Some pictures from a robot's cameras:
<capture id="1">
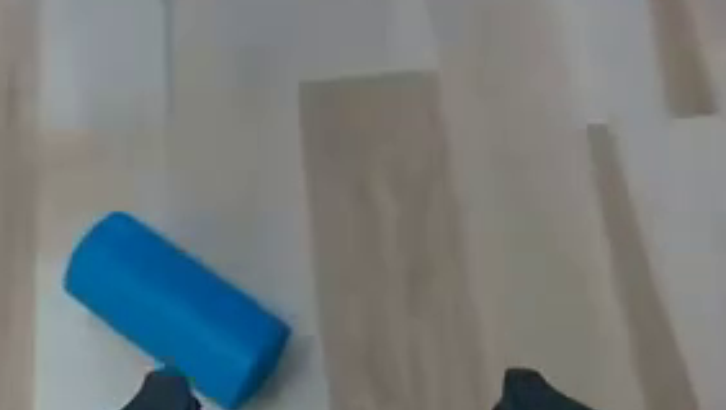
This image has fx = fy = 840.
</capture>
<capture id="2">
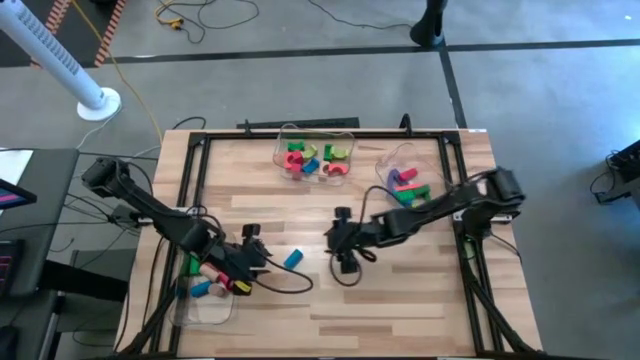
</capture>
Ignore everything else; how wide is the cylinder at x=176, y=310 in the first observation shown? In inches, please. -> approximately 1.1 inches
